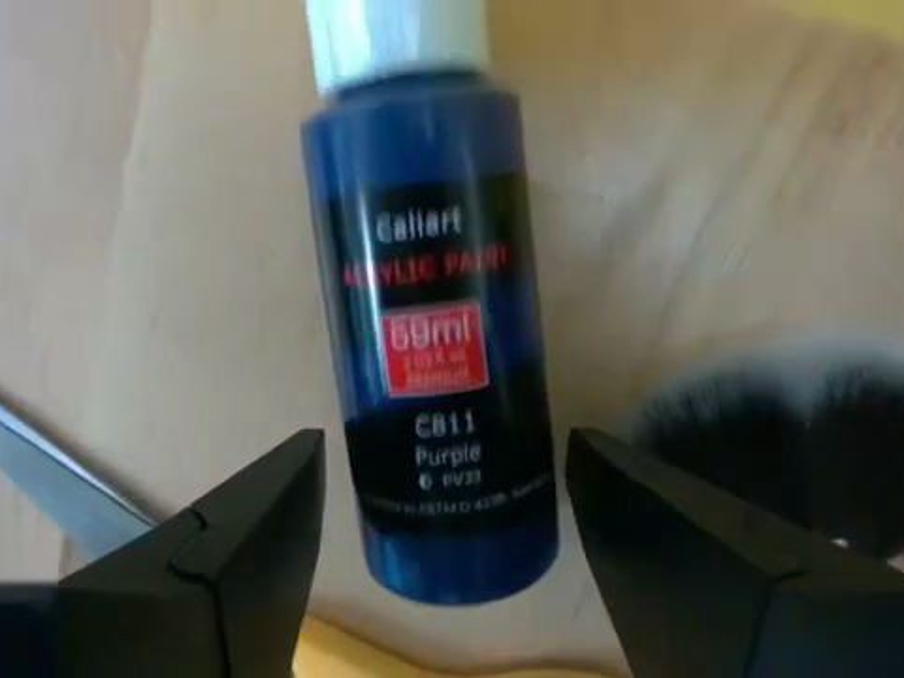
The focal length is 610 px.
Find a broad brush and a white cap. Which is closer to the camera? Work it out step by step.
Broad brush: at (814, 443), depth ≈ 11.3 cm
White cap: at (400, 34), depth ≈ 8.1 cm
Comparison: 8.1 < 11.3
Closer to the camera: white cap
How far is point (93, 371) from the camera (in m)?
0.12
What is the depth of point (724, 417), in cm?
11.4
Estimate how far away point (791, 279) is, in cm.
10.8
